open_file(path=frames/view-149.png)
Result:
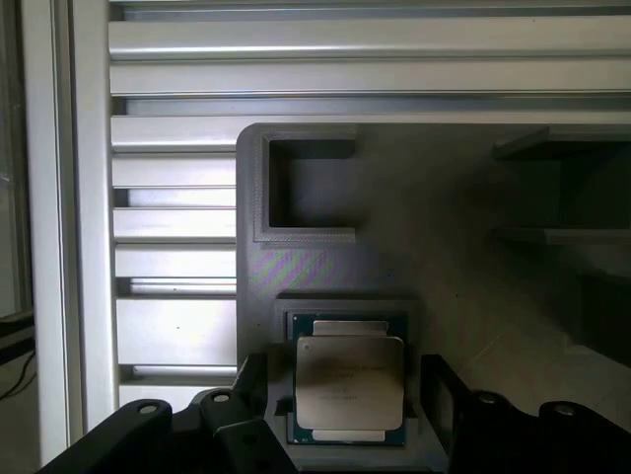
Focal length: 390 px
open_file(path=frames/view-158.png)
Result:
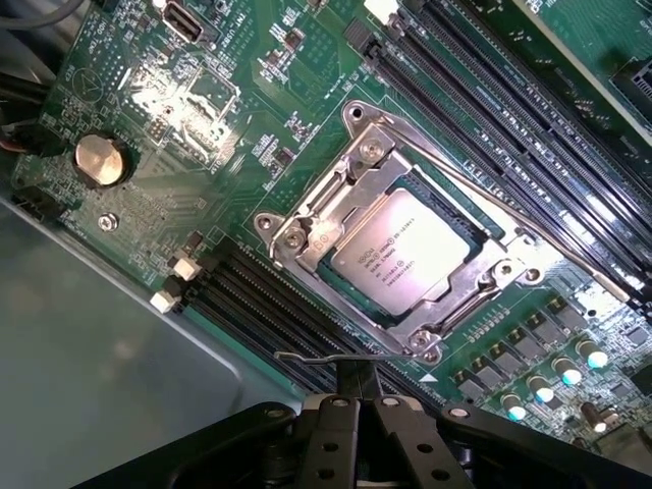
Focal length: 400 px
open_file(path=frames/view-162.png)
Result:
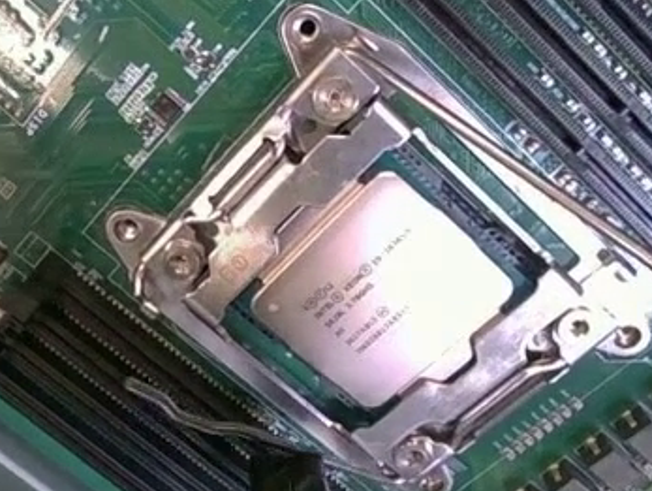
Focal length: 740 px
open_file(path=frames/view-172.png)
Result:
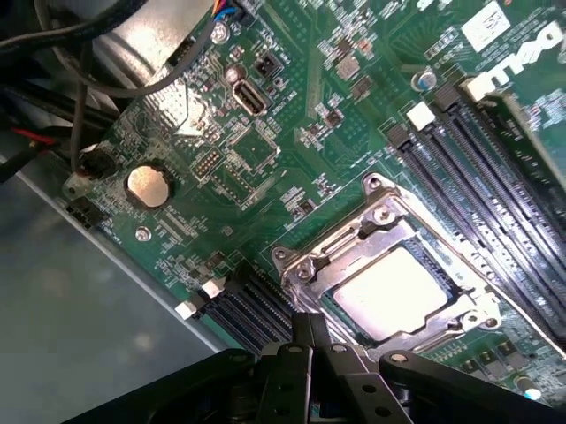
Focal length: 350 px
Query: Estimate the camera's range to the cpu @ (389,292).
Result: Approximately 16.5 cm
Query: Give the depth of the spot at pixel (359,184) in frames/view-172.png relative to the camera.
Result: Approximately 15.5 cm
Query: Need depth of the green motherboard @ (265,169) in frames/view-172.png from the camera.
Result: Approximately 15.7 cm
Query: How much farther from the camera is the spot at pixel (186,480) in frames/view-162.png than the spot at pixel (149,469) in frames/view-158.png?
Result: 10.3 cm
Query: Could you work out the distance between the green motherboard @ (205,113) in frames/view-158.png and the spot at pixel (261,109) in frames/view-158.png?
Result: Approximately 2.2 cm
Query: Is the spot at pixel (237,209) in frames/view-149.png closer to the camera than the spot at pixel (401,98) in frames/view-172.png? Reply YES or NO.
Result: NO
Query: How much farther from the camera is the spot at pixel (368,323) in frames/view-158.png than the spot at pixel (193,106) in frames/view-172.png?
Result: 2.5 cm
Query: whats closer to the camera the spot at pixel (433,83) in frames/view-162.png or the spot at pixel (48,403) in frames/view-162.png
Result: The spot at pixel (433,83) in frames/view-162.png
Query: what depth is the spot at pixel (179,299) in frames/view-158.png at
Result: Approximately 16.9 cm
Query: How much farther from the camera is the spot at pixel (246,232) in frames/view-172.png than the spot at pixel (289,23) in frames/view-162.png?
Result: 2.8 cm
